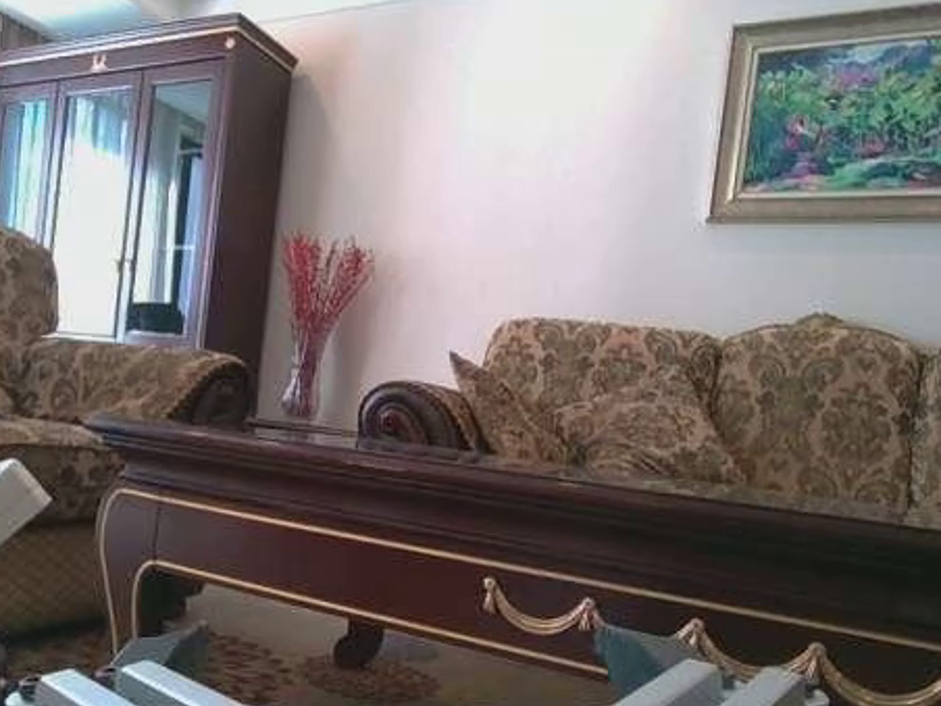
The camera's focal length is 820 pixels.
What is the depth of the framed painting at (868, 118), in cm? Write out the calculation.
Actual span ≈ 64.5 cm
Edge pixels: (868, 13), (868, 217)
Span in the image = 217 − 13 = 204 px
Depth = focal length × actual span / span in the image = 820 × 64.5 / 204 = 259.3 cm
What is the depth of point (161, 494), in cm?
116.2
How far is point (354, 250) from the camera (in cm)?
336.5
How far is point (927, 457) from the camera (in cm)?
218.9
